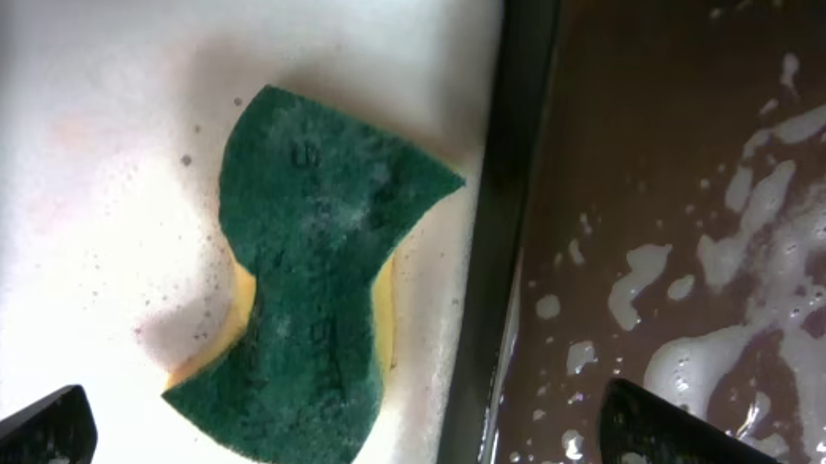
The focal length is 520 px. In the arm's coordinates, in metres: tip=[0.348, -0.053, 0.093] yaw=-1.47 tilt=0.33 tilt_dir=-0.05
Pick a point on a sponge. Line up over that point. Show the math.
Sponge: pixel (309, 308)
Where the gripper would land: (333, 303)
Error right in the image ≈ -0.007 m
Error up in the image ≈ -0.001 m
Image right, in the arm's axes = (cos(yaw), sin(yaw)) = (cos(-1.47), sin(-1.47)) = (0.101, -0.995)
Image up, in the arm's axes = (-sin(yaw), cos(yaw)) = (0.995, 0.101)
Move = error right * image right + error up * image up = -0.007 * (0.101, -0.995) + (-0.001) * (0.995, 0.101) = (-0.002, 0.007) m
New position = tip + move = (0.348, -0.053) + (-0.002, 0.007) = (0.346, -0.046) m
Length of the move = sqrt((-0.002)^2 + 0.007^2) = 0.007 m
Lined up before moving (within 0.02 m)? 0.007 < 0.02, so yes
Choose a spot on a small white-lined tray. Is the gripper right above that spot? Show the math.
Small white-lined tray: pixel (64, 132)
Where the gripper would land: (333, 303)
Error right in the image ≈ -0.092 m
Error up in the image ≈ 0.055 m
Image right, in the arm's axes = (cos(yaw), sin(yaw)) = (cos(-1.47), sin(-1.47)) = (0.101, -0.995)
Image up, in the arm's axes = (-sin(yaw), cos(yaw)) = (0.995, 0.101)
Move = error right * image right + error up * image up = -0.092 * (0.101, -0.995) + 0.055 * (0.995, 0.101) = (0.045, 0.097) m
New position = tip + move = (0.348, -0.053) + (0.045, 0.097) = (0.393, 0.044) m
Length of the move = sqrt(0.045^2 + 0.097^2) = 0.107 m
Lined up (within 0.02 m)? 0.107 >= 0.02, so no
